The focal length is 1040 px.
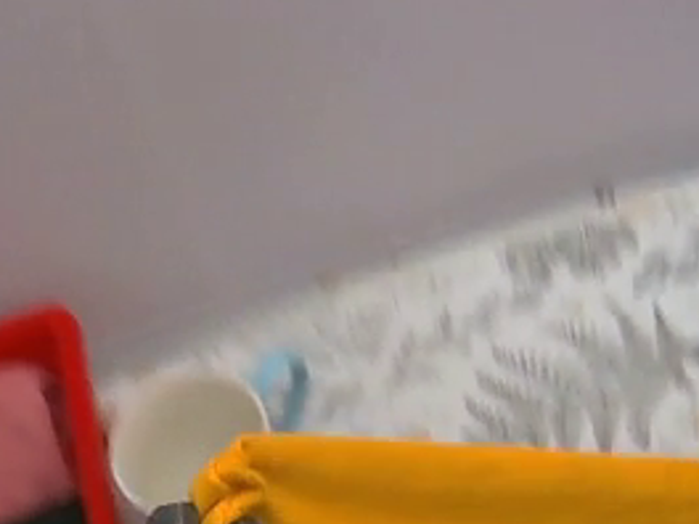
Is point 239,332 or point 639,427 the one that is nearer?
point 639,427

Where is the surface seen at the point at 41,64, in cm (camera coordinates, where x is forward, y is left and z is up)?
(50.7, 15.0, 9.5)

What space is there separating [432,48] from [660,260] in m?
0.196

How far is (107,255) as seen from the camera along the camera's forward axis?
24.44 inches

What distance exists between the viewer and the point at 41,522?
550 millimetres

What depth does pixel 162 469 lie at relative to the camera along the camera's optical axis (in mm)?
538

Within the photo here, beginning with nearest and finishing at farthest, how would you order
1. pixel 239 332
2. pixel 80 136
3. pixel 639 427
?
pixel 80 136 → pixel 639 427 → pixel 239 332

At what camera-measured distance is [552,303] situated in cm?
64.5

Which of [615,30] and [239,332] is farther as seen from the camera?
[239,332]

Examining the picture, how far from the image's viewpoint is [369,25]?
21.66 inches

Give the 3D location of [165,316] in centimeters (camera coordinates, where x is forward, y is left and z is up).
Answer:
(67.6, 12.1, -3.6)

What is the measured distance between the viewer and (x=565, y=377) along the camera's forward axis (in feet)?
2.017

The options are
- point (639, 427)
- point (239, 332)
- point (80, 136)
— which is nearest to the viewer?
point (80, 136)

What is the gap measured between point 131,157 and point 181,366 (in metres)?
0.156

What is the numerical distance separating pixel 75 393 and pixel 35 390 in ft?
0.105

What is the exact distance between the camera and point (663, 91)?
64.6 centimetres

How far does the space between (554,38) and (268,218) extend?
18.7 cm

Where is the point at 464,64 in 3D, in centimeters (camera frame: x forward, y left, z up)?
(58.8, -6.0, 10.4)

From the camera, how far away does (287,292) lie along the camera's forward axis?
68.4 cm

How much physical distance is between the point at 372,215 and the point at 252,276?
0.277 ft

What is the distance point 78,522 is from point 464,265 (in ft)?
0.942

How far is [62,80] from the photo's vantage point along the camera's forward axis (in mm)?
519
